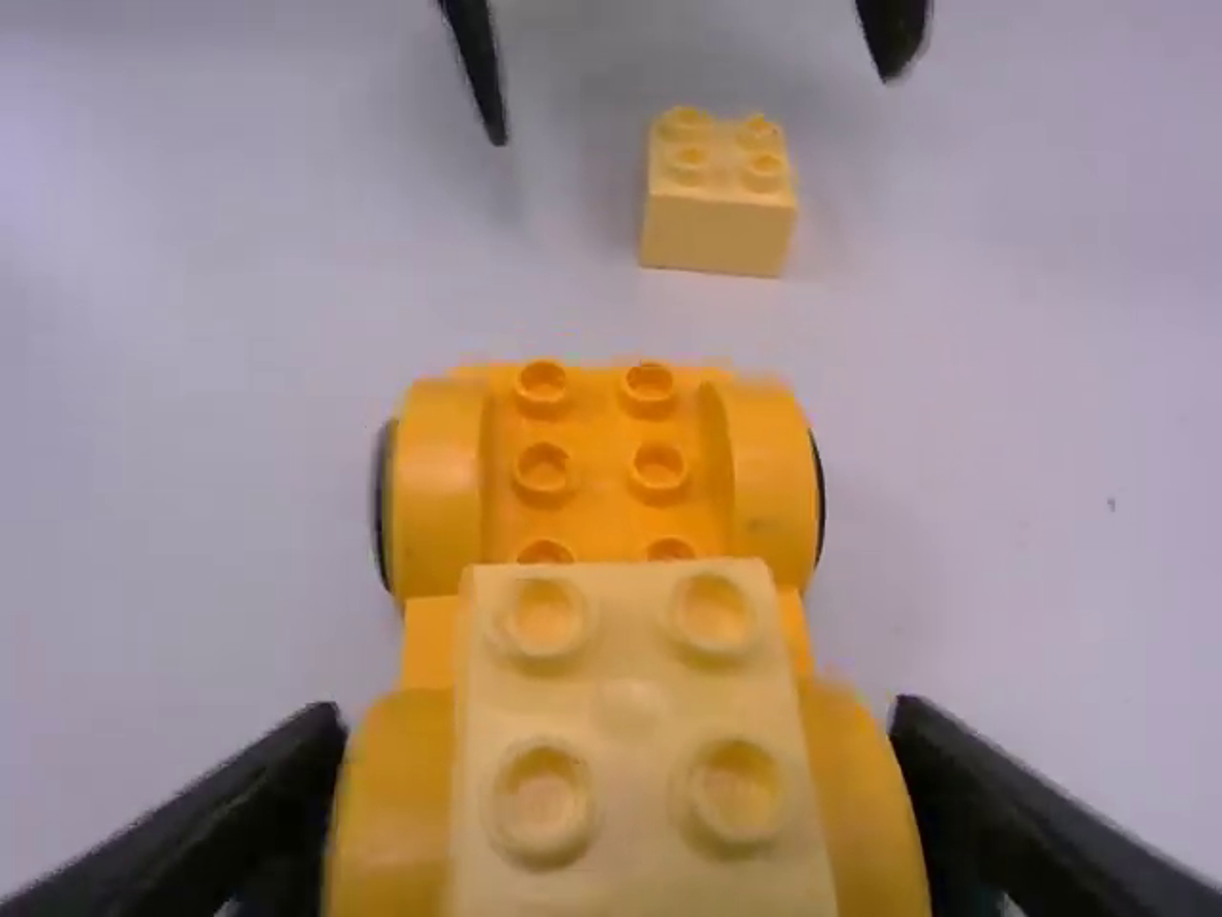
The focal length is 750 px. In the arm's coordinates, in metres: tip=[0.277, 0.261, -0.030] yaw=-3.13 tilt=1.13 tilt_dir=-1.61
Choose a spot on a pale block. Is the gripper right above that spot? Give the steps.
Pale block: at (640, 734)
Going straight down, the gripper lands at: (618, 742)
Offset right in the image ≈ 0.000 m
Offset up in the image ≈ -0.009 m
Image right, in the arm's axes = (cos(yaw), sin(yaw)) = (cos(-3.13), sin(-3.13)) = (-1.000, -0.012)
Image up, in the arm's axes = (-sin(yaw), cos(yaw)) = (0.012, -1.000)
Move = offset right × image right + offset up × image up = 0.000 × (-1.000, -0.012) + (-0.009) × (0.012, -1.000) = (0.000, 0.009) m
Target = tip + move = (0.277, 0.261) + (0.000, 0.009) = (0.277, 0.270) m
Distance to move = √(0.000² + 0.009²) = 0.009 m
Lined up (within 0.02 m)? 0.009 < 0.02, so yes
